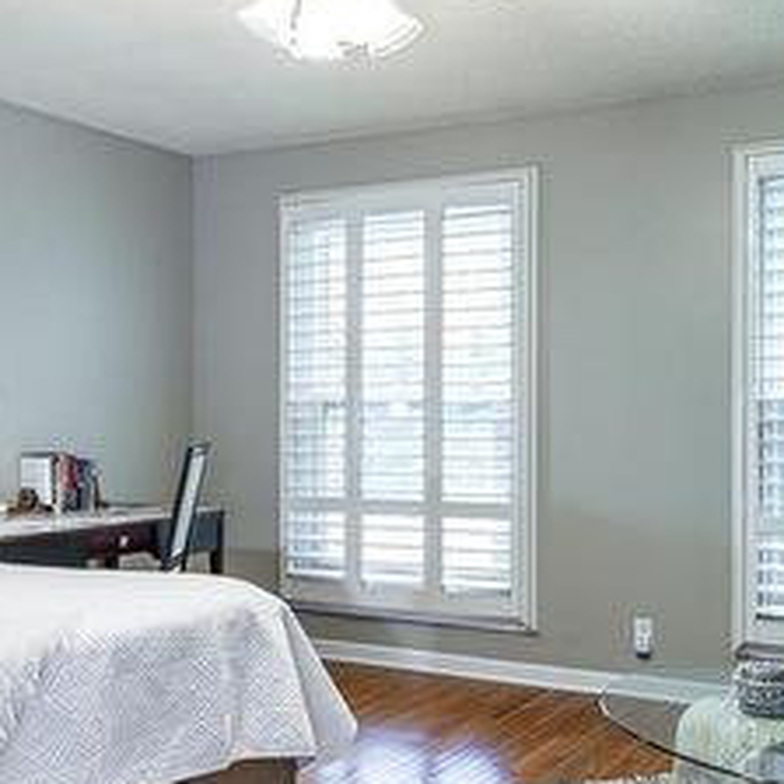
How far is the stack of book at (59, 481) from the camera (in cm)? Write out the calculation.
Edges: (18, 481), (98, 481)
True size ~ 31.9 cm
Apparent size = 98 - 18 = 80 px
Focal length ~ 1080 px
Distance from the camera = focal length * true size / apparent size = 1080 * 31.9 / 80 = 430.6 cm
